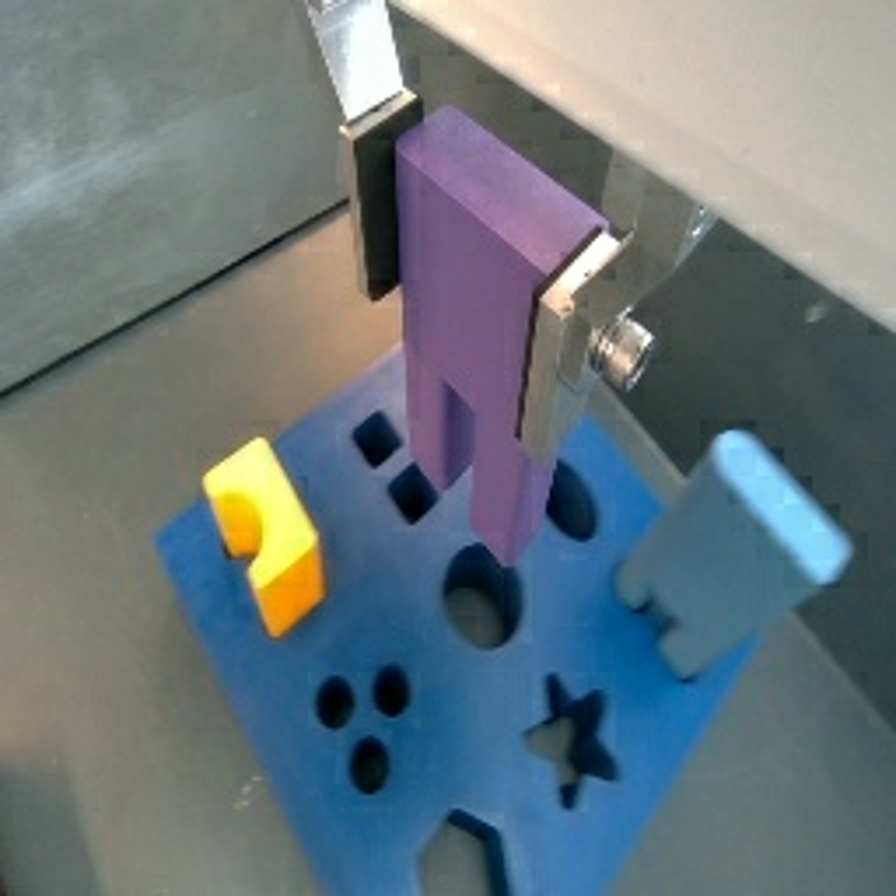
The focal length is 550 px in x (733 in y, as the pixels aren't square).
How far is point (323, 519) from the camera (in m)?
0.29
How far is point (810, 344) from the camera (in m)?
0.31
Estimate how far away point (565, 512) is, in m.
0.34
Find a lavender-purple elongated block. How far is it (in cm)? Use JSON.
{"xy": [481, 225], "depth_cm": 11.9}
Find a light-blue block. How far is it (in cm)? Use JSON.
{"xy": [743, 544], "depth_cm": 21.2}
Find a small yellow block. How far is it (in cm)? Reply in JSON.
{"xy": [257, 509], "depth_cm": 23.6}
